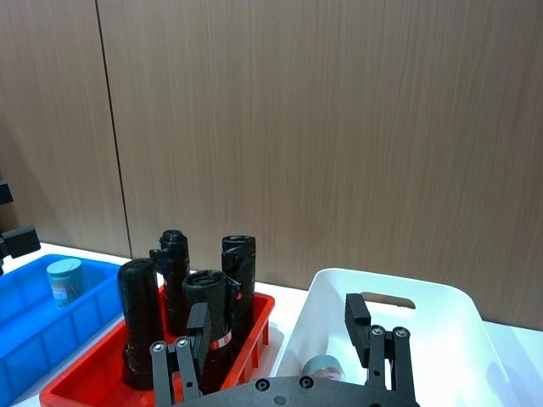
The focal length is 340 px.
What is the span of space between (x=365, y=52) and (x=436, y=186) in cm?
23.0

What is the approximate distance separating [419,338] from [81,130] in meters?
0.719

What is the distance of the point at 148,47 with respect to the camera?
23.11 inches

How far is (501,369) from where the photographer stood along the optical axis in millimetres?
310

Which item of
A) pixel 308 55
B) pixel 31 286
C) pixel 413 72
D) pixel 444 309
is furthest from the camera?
pixel 31 286

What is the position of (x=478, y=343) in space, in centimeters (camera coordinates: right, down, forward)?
(23.0, 15.4, 36.5)

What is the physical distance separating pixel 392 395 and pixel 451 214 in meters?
0.479

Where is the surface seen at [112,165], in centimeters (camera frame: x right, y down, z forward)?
(-32.4, -7.9, 68.4)

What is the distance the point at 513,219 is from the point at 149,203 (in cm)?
64.1

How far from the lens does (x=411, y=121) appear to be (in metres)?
0.495

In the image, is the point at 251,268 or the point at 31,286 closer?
the point at 251,268

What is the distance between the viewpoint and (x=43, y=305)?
1.858 ft

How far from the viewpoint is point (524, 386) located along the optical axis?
1.444ft

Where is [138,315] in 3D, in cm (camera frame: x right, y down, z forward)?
(-14.8, 12.6, 37.5)

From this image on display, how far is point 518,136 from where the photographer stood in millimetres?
460

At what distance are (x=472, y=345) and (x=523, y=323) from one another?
10.02 inches

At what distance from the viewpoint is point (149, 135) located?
0.639m

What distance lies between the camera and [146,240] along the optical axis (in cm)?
71.5

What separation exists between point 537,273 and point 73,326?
69.4 centimetres

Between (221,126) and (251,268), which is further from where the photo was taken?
(221,126)

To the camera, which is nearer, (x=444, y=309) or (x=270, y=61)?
(x=444, y=309)

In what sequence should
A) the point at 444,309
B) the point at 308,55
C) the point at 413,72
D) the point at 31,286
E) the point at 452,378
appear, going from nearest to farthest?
the point at 452,378 → the point at 444,309 → the point at 413,72 → the point at 308,55 → the point at 31,286

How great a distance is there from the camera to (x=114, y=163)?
68.1 cm
